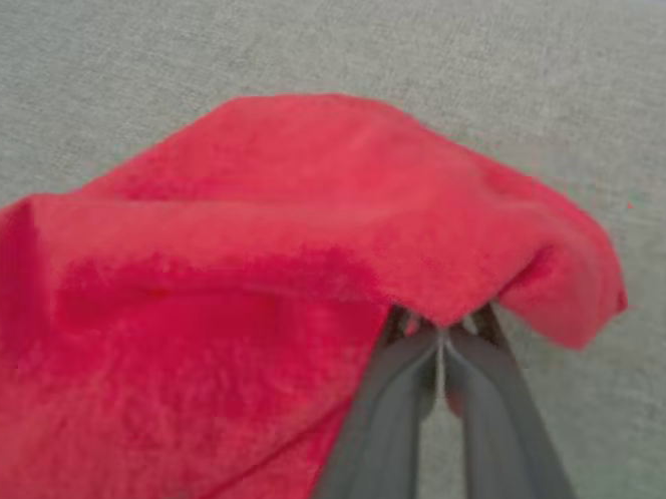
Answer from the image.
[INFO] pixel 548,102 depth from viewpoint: 5.9 in
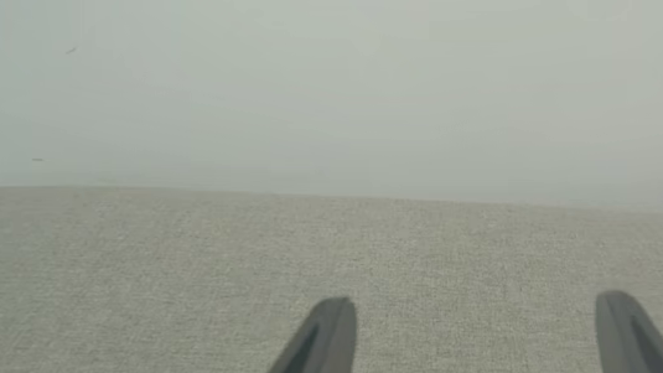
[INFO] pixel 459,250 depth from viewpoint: 14.8 in
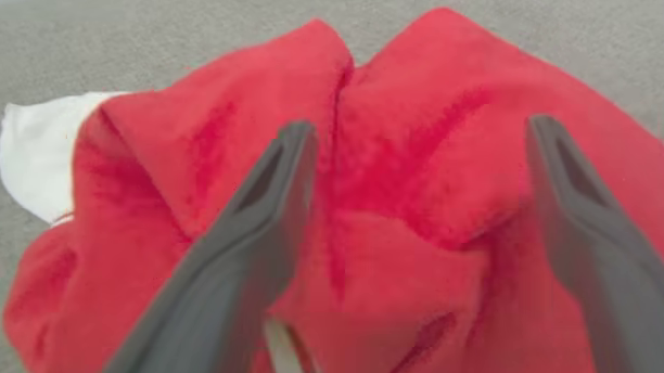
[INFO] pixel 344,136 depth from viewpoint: 6.1 in
